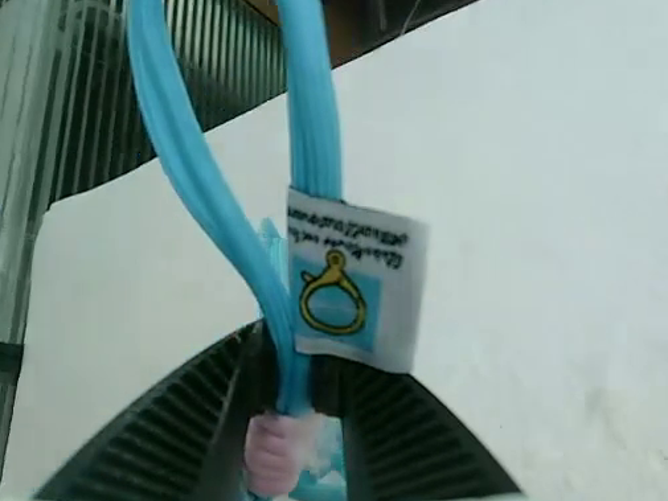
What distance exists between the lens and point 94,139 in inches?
42.27

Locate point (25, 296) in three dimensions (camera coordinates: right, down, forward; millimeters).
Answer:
(-453, 68, 870)

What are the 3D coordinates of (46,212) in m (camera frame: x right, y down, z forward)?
(-0.438, -0.059, 0.906)

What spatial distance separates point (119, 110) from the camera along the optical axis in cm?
113.8

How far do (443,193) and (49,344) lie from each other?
572 mm

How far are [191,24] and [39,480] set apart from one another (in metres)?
1.03

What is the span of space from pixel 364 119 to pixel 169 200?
283mm

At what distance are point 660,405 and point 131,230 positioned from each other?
24.15 inches

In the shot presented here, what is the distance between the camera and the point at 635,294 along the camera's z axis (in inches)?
15.16

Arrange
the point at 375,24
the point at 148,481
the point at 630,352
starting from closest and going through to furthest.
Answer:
the point at 148,481, the point at 630,352, the point at 375,24

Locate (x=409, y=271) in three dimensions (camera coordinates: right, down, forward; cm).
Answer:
(1.3, 0.4, 10.6)

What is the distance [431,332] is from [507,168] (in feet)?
0.46

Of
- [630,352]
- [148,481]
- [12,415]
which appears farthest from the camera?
[12,415]

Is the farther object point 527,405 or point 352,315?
point 527,405

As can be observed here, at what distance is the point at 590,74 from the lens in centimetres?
45.4

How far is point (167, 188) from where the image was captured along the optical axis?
2.428ft

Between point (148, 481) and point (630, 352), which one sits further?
point (630, 352)

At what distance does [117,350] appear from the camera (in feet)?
2.26

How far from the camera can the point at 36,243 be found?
0.89 m

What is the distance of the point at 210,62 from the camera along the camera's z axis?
138.8cm

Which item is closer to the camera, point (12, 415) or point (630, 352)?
point (630, 352)

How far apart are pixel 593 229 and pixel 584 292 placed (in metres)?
0.04

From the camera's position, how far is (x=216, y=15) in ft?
4.72
